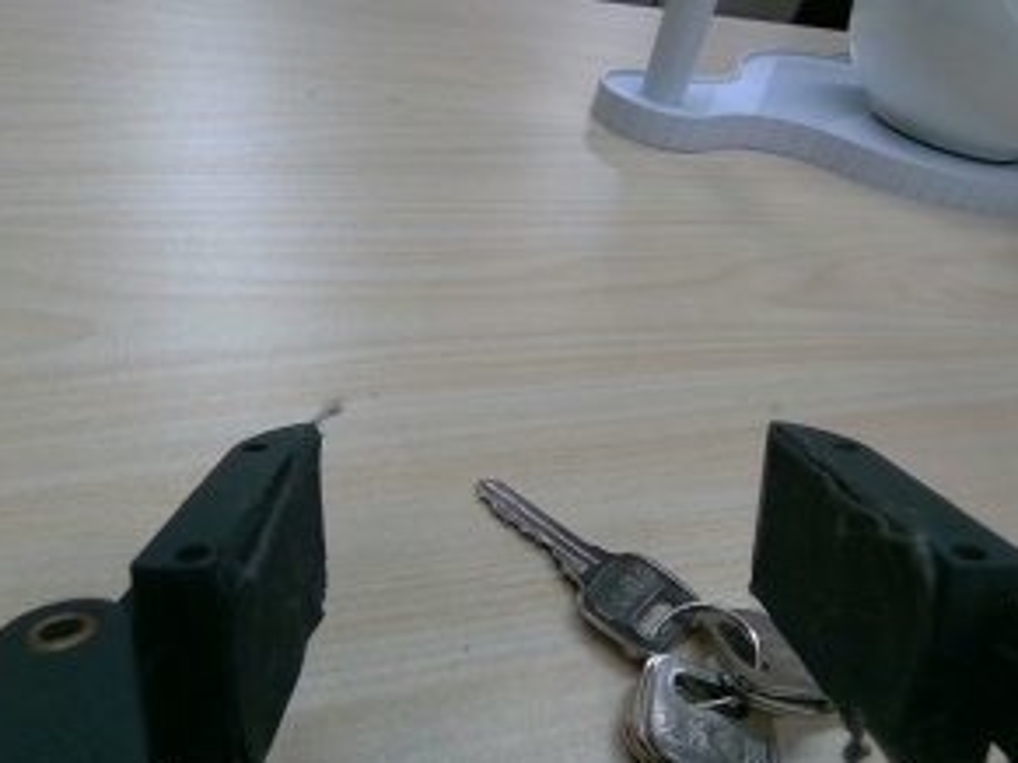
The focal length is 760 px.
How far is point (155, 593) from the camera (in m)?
0.07
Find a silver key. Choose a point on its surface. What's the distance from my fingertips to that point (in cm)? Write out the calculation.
Where the fingertips would meet: at (547, 470), depth ≈ 11.4 cm
Silver key: at (627, 593), depth ≈ 14.7 cm
Ahead = object depth − fingertip depth = 14.7 − 11.4 = 3.3 cm
Right of the fingertips ≈ 1.8 cm
Down from the fingertips ≈ 2.6 cm
Total distance = √(ahead² + right² + down²) = √(3.3² + 1.8² + 2.6²) = 4.6 cm
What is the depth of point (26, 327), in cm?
17.5
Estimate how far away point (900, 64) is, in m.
0.34
